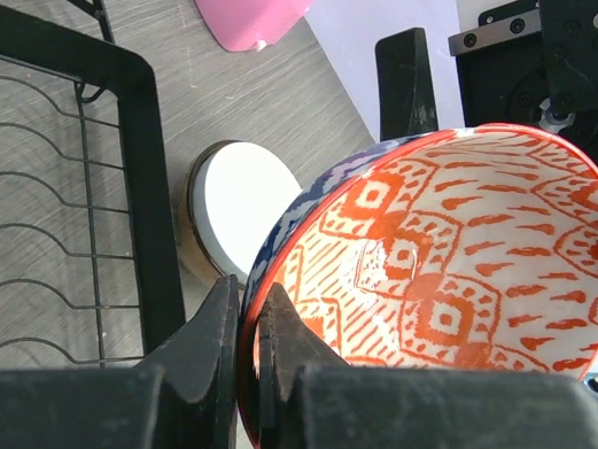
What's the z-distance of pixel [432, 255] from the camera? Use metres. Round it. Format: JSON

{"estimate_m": 0.17}

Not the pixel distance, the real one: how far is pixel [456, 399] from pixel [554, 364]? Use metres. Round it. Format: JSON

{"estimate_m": 0.15}

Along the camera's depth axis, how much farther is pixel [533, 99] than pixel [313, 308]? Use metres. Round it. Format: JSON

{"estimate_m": 0.06}

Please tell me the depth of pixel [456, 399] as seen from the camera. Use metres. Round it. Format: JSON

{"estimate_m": 0.03}

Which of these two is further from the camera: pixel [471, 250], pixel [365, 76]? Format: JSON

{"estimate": "pixel [365, 76]"}

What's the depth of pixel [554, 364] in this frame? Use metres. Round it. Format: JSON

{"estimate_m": 0.17}

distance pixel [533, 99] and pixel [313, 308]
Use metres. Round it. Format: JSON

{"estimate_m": 0.13}

